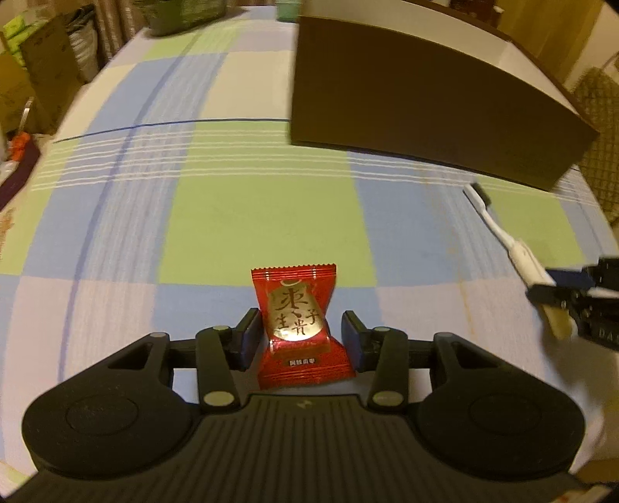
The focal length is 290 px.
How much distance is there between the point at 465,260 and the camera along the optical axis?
0.210 meters

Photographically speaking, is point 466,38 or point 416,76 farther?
point 466,38

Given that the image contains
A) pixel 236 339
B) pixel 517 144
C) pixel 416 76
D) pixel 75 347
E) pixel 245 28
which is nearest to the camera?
pixel 236 339

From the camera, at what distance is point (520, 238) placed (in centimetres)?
23.0

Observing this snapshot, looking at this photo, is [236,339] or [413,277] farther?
[413,277]

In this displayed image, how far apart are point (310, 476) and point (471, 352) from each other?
66mm

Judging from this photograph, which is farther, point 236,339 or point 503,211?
point 503,211

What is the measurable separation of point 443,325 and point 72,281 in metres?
0.278

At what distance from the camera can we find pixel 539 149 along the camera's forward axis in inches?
8.62

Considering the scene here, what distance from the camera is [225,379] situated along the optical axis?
0.069 m

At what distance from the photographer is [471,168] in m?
0.263

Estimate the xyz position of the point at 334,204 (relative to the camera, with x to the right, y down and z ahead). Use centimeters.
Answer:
(2.4, -3.3, 22.5)

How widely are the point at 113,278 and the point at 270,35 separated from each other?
0.431m

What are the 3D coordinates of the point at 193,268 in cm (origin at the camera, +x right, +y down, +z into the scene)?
(-7.6, 1.5, 18.6)

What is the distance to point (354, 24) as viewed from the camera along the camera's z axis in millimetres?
150

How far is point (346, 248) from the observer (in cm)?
20.6

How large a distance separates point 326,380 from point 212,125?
247 mm

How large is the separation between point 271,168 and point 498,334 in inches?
9.11

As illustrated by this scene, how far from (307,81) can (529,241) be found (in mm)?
262

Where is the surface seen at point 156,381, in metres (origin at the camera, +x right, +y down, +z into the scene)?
(-0.038, 0.035, 0.061)

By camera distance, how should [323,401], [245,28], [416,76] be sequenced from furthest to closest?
1. [245,28]
2. [416,76]
3. [323,401]

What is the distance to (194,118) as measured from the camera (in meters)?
0.263

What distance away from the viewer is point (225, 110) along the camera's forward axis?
0.272 m
